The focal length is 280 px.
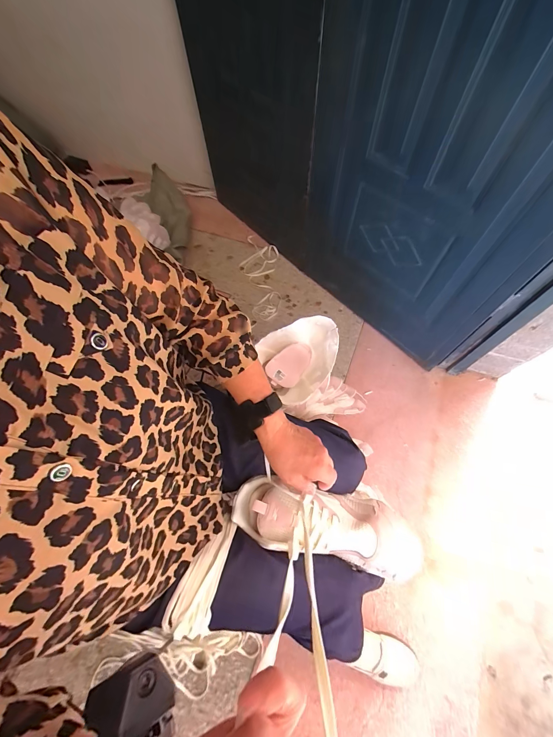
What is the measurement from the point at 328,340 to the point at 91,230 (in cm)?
48.3

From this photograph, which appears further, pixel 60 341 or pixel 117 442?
pixel 117 442

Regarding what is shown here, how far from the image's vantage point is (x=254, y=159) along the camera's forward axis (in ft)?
3.550

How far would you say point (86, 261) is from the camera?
20.0cm

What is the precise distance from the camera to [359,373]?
1.014 metres

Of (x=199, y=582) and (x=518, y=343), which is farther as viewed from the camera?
(x=518, y=343)

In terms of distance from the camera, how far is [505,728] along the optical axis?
64.9cm

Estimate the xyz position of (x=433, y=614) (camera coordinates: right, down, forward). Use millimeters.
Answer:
(394, 616, 712)

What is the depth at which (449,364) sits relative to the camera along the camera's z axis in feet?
3.156

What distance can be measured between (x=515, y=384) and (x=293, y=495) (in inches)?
40.11

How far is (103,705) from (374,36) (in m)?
0.870

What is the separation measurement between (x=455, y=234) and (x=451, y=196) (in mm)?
83

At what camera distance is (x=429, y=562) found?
0.767 m

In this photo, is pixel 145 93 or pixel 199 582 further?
pixel 145 93

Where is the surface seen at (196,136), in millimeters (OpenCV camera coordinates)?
(-339, -982, 1201)

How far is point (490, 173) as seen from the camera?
54.7cm

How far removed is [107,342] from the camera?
0.696 ft

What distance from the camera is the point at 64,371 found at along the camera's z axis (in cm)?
18.6

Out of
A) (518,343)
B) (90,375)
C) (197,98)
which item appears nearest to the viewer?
(90,375)

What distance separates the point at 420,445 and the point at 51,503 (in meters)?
0.949

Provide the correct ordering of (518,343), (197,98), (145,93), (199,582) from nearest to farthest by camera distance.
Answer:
1. (199,582)
2. (518,343)
3. (197,98)
4. (145,93)

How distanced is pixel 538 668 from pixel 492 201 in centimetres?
110.4

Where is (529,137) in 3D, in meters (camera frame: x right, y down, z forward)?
(0.437, -0.399, 0.492)
